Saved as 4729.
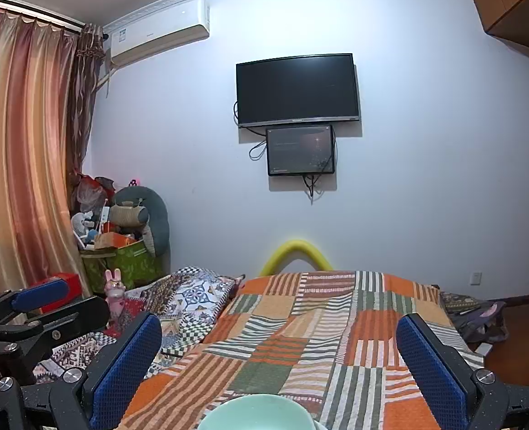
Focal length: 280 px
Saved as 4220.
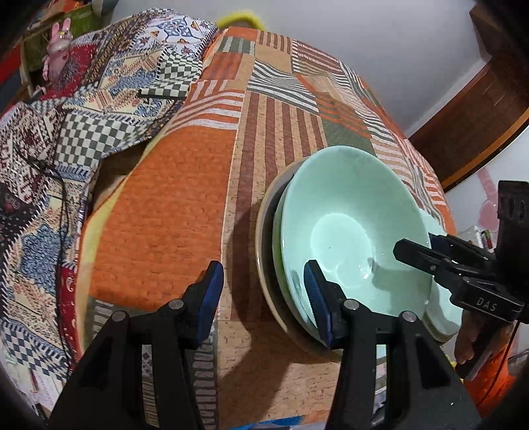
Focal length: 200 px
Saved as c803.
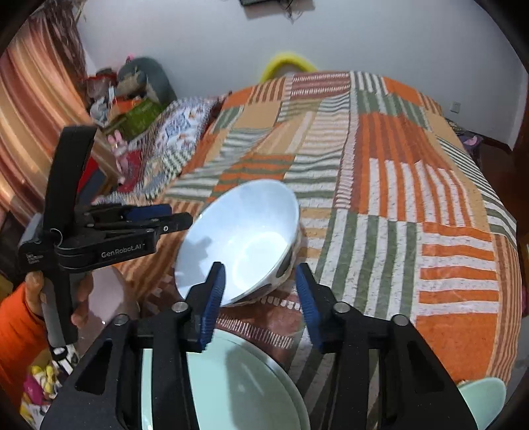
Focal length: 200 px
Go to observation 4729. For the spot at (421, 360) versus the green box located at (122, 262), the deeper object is the green box located at (122, 262).
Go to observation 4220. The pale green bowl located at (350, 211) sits 17 cm from the camera.
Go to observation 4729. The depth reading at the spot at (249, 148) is 177 cm.
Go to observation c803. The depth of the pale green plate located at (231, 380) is 14 cm.
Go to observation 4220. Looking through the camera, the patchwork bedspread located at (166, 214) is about 14 cm away.
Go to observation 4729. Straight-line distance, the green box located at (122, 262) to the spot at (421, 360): 177 cm.
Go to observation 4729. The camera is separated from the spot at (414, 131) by 151 cm.
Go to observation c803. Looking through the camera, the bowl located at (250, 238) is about 24 cm away.
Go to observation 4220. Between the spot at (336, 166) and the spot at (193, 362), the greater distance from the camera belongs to the spot at (336, 166).
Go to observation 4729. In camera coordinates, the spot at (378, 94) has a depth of 153 cm.
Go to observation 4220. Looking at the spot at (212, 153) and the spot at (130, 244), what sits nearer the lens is the spot at (130, 244).
